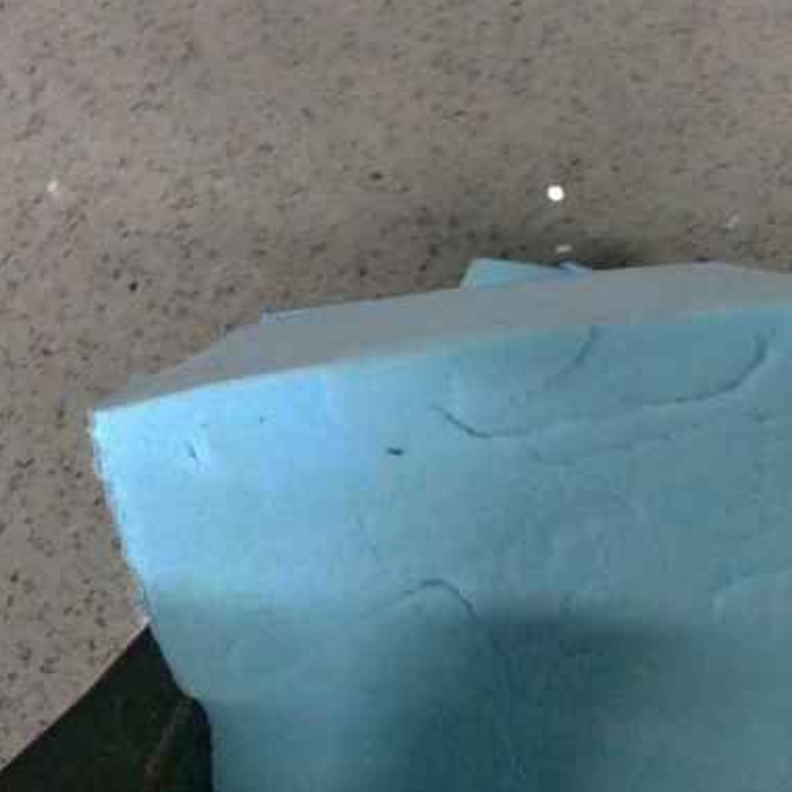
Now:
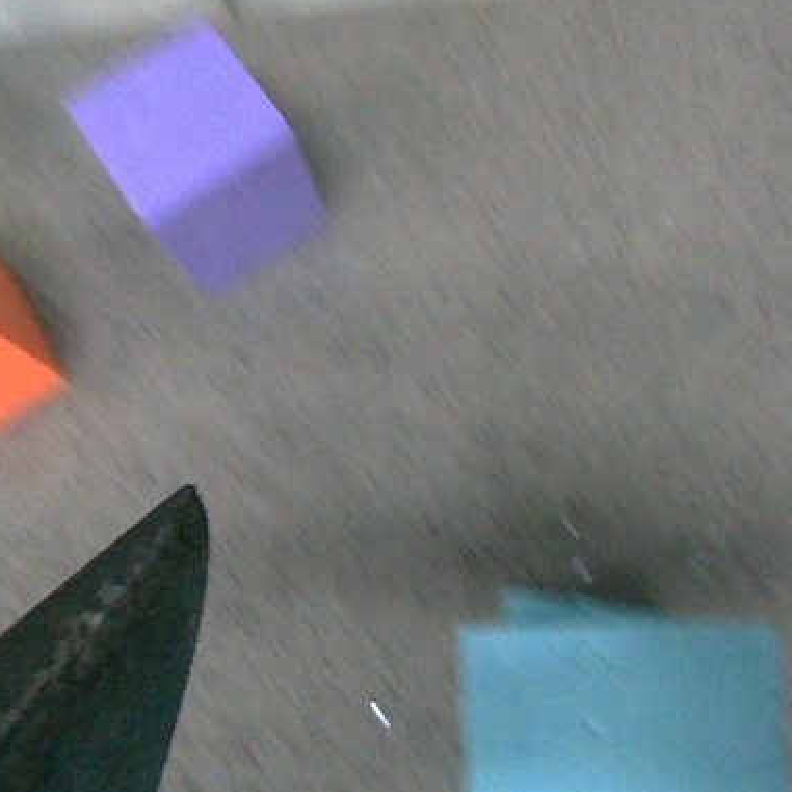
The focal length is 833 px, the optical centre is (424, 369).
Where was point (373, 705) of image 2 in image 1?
hidden
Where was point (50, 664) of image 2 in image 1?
on the gripper
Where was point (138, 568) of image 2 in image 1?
on the gripper
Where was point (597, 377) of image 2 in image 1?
[614, 0]
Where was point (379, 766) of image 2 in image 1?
hidden
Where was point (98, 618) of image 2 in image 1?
on the gripper
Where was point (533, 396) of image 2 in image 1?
[527, 16]
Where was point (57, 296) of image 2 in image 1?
out of view
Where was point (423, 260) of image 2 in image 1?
out of view
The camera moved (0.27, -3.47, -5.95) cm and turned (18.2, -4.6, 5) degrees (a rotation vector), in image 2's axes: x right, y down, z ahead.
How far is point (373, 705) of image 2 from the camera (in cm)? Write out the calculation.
Match in image 1: hidden, so can't triangulate
Estimated depth ≈ 27.3 cm
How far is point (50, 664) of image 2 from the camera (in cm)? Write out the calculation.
Match in image 1: it moves with the camera, so can't triangulate
Estimated depth ≈ 6.9 cm
